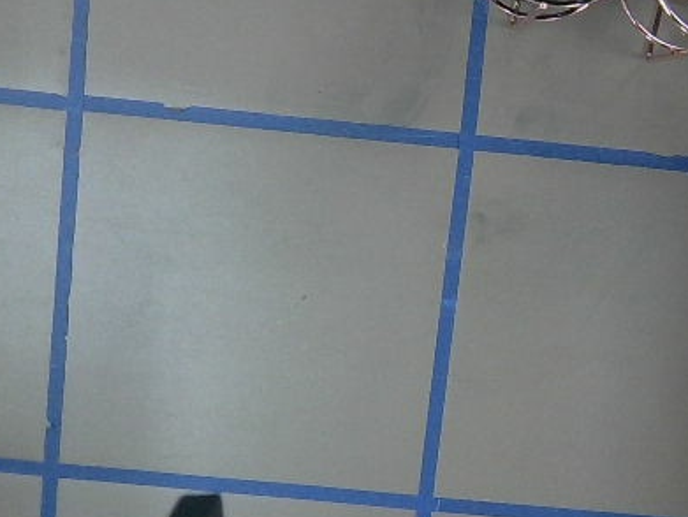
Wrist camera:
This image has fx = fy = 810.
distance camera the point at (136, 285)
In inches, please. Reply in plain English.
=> The depth of the point at (136, 285) is 21.0 in.
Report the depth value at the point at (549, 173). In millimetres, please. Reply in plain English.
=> Measured from the camera, the point at (549, 173) is 502 mm away.
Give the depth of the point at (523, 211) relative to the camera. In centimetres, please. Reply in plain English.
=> The point at (523, 211) sits 50.7 cm from the camera.
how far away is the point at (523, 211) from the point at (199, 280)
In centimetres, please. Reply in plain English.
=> Measured in 3D, the distance from the point at (199, 280) to the point at (523, 211) is 21.0 cm.
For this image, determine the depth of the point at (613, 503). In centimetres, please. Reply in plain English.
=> From the viewpoint of this photo, the point at (613, 503) is 53.8 cm away.
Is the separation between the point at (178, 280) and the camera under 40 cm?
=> no
